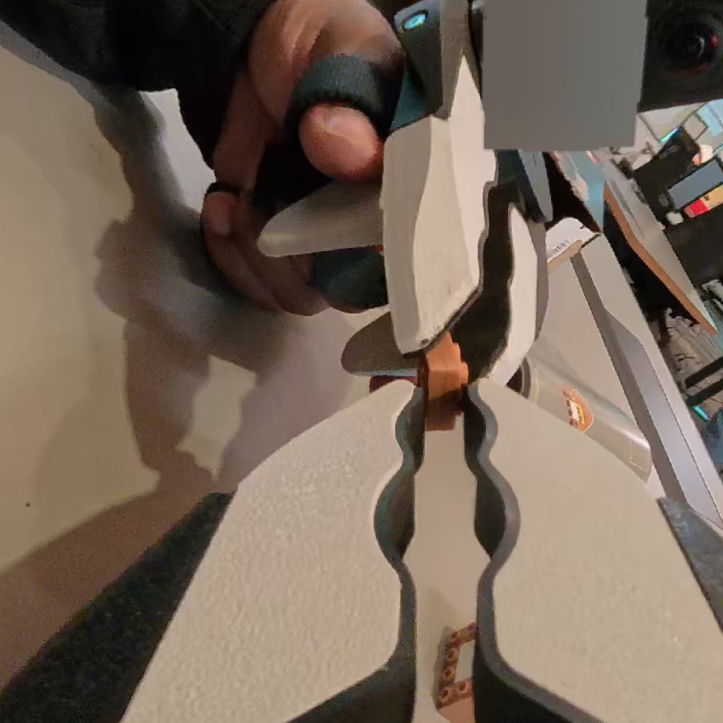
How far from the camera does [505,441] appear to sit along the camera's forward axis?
10.4 cm

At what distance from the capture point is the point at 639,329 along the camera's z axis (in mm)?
779

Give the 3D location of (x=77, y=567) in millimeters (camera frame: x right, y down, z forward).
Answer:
(-65, 50, 161)

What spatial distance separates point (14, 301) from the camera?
19.7cm

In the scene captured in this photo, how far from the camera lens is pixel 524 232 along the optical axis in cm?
21.3

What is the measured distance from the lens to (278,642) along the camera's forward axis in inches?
2.82

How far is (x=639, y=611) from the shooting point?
2.81 inches

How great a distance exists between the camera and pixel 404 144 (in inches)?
6.26

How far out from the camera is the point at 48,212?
0.742ft

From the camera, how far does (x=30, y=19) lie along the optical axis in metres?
0.27
